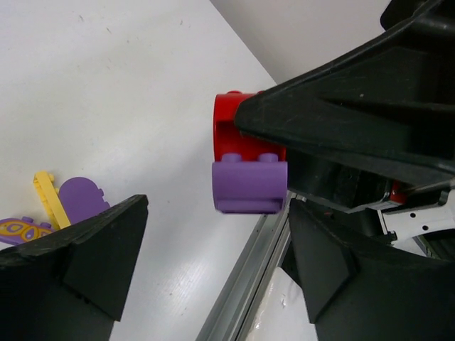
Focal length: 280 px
remaining stroke from the gripper tips to the small purple lego near <16, 231> = 1.2 inches
the purple block near <247, 187> side relative to gripper (left/right) = right
left or right from the jaws to the small purple lego near <16, 231> = left
